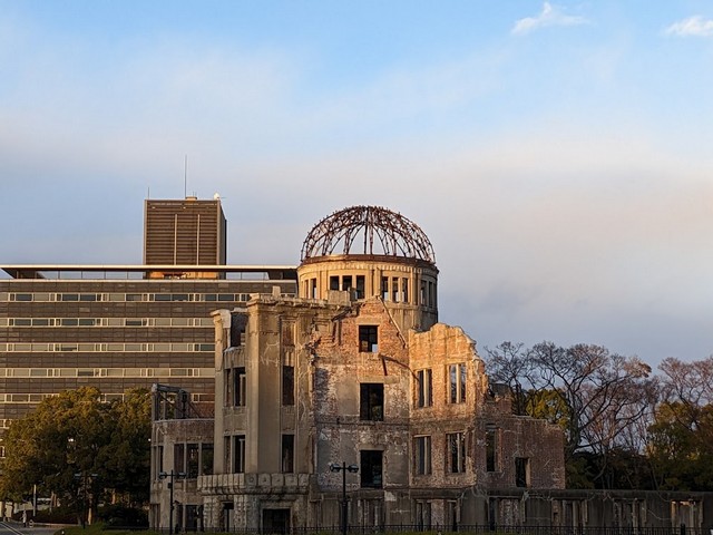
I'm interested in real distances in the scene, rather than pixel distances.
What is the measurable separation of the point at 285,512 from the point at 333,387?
8.20 m

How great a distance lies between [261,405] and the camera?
248 feet

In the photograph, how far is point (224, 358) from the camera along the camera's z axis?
79.4m

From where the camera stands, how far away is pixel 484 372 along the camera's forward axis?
75438 millimetres

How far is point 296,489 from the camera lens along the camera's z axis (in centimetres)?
7544

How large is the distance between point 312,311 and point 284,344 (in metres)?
2.85

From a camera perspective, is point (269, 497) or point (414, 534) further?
point (269, 497)

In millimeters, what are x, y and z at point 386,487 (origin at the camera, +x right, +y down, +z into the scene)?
(1818, 13549, 77250)

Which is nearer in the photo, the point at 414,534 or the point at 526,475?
the point at 414,534

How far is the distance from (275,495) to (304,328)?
34.1 ft

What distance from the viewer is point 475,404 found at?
74062mm

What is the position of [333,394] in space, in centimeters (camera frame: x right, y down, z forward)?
(-142, 787, 7812)

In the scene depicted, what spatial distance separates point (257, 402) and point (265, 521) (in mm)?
7076

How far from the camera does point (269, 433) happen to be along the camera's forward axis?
247 ft

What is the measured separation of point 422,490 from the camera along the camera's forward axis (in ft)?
249

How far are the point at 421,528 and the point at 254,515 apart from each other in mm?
10068

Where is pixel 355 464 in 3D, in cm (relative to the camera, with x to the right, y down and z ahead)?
(-3, 1219, 7775)

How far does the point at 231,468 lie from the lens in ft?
251

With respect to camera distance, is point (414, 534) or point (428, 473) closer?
point (414, 534)

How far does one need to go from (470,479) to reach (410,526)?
5.08 meters

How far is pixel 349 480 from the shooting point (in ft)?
255
